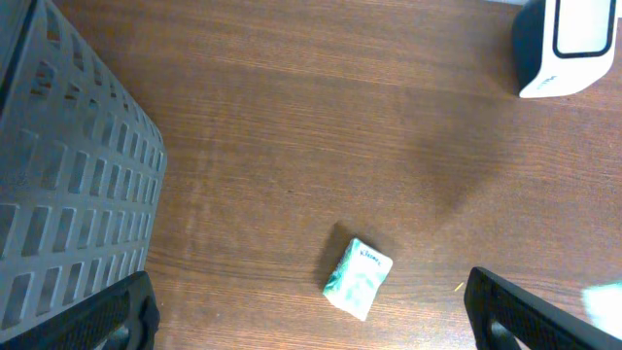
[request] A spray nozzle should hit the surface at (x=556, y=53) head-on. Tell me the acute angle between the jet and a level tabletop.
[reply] 80°.
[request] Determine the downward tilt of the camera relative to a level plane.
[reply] 80°.
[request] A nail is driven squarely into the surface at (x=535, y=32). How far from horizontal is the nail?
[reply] 6°.
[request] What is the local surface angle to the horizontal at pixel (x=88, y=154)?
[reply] 84°.
